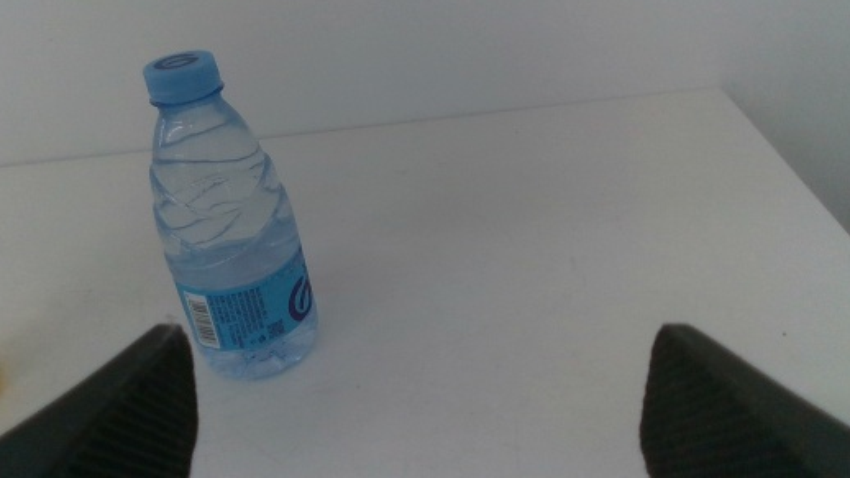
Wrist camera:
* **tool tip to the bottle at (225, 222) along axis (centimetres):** 21.3
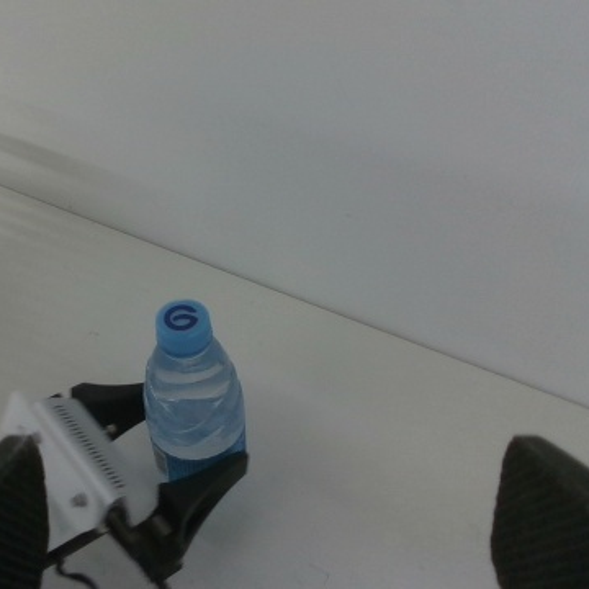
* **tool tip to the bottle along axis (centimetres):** 28.0
